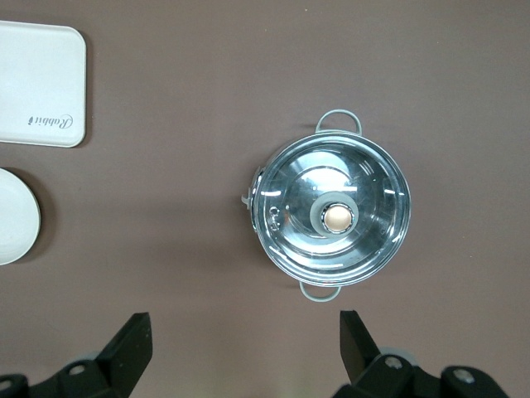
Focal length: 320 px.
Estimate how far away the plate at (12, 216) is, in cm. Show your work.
True size ~ 15.5 cm
Edges: (20, 180), (20, 258)
Size in pixels = 258 - 180 = 78 px
Distance = focal length * true size / size in pixels = 320 * 15.5 / 78 = 63.6 cm
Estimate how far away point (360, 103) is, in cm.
59.9
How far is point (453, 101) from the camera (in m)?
0.59
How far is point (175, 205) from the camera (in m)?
0.63
